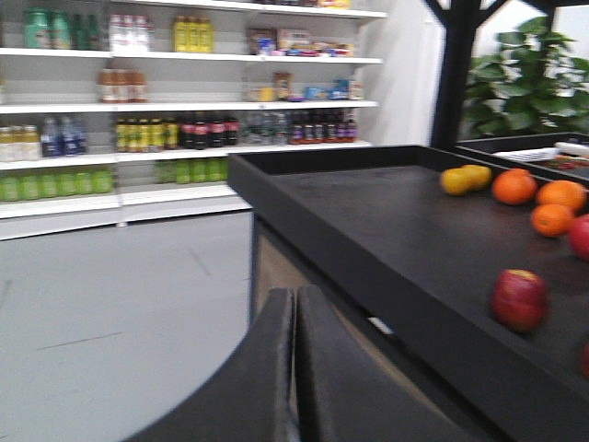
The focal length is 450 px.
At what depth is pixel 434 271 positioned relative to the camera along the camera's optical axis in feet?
2.668

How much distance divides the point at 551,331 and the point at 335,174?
0.877m

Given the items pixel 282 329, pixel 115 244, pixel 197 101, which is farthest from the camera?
pixel 197 101

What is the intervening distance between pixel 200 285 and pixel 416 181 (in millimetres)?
1162

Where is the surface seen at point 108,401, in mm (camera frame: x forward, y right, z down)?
(1395, -555, 595)

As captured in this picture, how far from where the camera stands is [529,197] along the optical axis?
1.195 metres

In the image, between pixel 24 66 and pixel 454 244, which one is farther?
pixel 24 66

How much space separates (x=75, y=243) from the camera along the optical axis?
8.282 feet

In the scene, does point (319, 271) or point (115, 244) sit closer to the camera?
point (319, 271)

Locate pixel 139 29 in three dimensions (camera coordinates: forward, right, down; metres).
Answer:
(2.650, -0.875, -1.015)

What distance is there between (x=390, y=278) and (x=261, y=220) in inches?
26.70

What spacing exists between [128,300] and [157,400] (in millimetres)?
653

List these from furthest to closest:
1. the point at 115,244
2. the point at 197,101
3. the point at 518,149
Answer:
the point at 197,101, the point at 115,244, the point at 518,149

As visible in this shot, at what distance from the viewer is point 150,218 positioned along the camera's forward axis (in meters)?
2.858

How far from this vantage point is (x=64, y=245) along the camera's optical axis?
2.493m

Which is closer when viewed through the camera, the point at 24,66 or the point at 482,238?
the point at 482,238

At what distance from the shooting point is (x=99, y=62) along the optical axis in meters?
2.811

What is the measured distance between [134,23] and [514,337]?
2.707m

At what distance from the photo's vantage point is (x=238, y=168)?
48.23 inches

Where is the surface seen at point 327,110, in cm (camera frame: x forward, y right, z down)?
(336.8, 26.3, -70.9)

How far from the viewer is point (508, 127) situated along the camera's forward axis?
2.749 metres

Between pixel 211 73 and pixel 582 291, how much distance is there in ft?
9.059

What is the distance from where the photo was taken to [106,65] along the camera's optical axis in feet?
9.288
